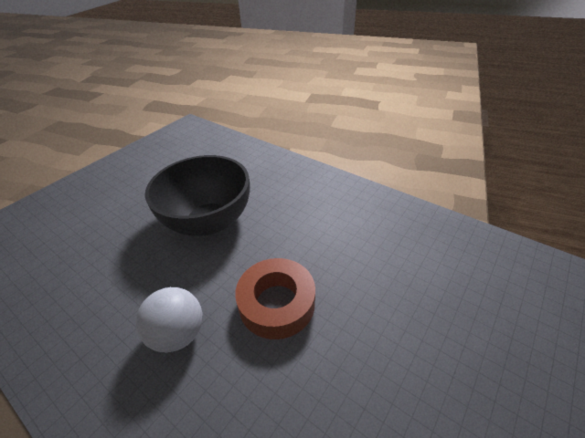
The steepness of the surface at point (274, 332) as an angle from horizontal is 90°.
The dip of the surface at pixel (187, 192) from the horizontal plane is 50°.
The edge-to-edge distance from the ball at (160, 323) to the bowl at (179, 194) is 5.5 cm.
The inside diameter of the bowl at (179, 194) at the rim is 8.6 cm.
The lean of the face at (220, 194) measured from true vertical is 48°.
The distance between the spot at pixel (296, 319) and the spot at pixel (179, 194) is 18.2 cm.
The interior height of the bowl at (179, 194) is 4.2 cm.
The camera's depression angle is 44°.
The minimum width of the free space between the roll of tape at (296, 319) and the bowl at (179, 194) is 4.7 cm.
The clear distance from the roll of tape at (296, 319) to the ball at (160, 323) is 2.4 cm.
